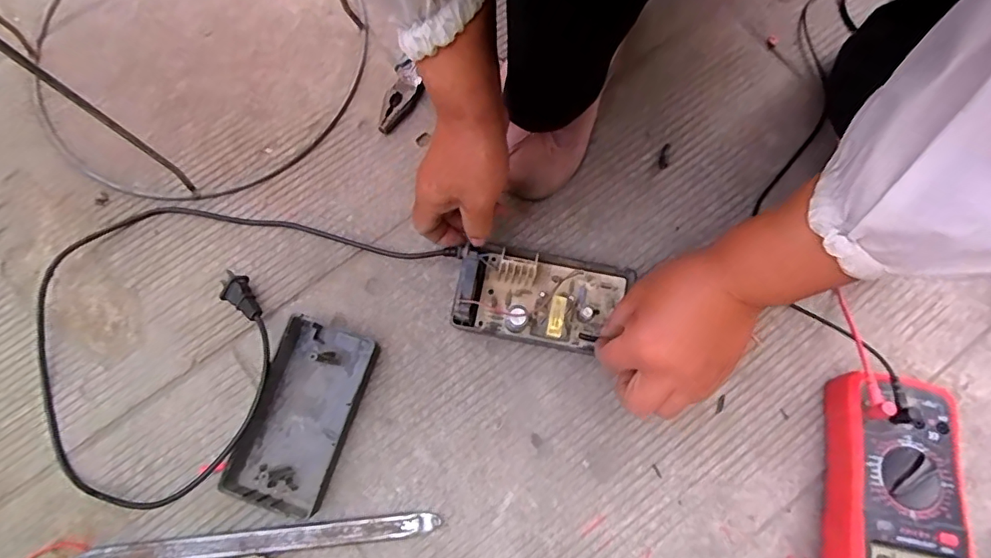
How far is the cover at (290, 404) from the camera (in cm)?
43.7
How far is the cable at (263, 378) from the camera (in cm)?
45.9
